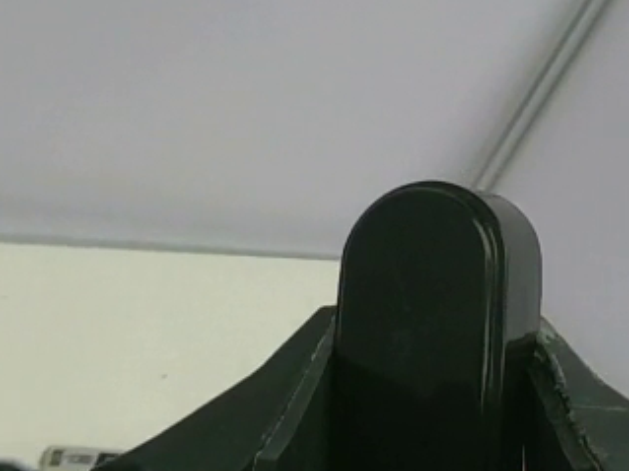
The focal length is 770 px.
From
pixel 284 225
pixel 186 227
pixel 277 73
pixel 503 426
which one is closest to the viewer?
pixel 503 426

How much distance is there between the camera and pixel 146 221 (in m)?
0.781

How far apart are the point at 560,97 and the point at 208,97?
0.443 metres

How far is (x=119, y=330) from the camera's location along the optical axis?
0.645m

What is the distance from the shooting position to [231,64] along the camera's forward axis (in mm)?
713

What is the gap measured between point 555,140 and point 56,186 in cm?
56.5

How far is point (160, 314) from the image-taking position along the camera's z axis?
0.686m

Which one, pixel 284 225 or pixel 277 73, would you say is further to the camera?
pixel 284 225

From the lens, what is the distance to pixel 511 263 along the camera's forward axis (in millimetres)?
109

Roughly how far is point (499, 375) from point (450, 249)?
0.063 ft

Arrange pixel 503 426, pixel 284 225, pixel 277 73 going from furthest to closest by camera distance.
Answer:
pixel 284 225 → pixel 277 73 → pixel 503 426

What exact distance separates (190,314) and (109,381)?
128 millimetres

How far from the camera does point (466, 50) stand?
845 millimetres

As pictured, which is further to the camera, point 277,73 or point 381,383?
point 277,73

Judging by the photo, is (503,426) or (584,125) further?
(584,125)

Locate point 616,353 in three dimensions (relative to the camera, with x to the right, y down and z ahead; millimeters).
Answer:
(343, 135, 839)

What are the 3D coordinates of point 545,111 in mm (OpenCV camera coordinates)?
(288, -155, 933)

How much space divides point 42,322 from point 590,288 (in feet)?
1.919

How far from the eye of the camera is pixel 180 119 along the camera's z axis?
0.725 metres

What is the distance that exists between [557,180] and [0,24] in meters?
0.618

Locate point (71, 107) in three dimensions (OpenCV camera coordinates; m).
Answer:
(-0.197, -0.106, 0.668)

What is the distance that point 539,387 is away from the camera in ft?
0.340

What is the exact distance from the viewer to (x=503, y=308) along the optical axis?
10.7 centimetres
